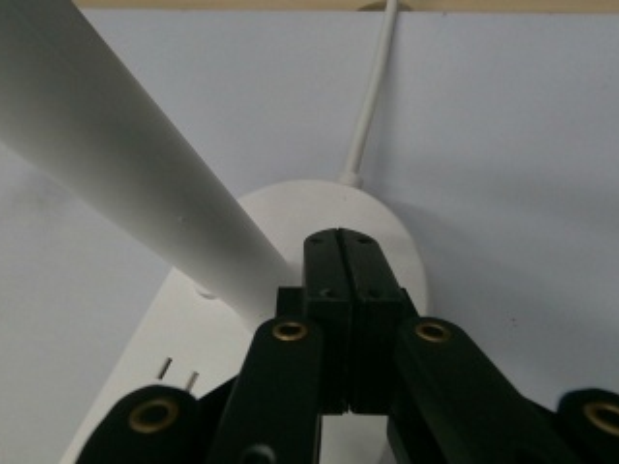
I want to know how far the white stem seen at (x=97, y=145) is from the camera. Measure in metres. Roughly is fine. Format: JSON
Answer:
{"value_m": 0.06}
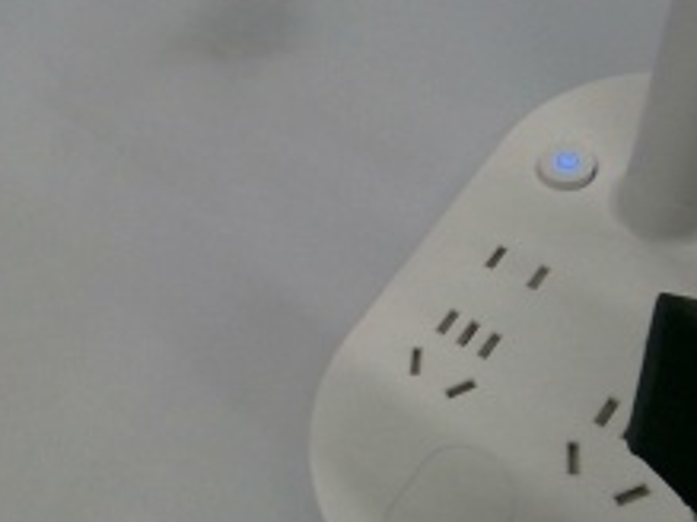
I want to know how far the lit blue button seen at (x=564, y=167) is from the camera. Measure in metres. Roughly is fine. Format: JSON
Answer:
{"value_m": 0.21}
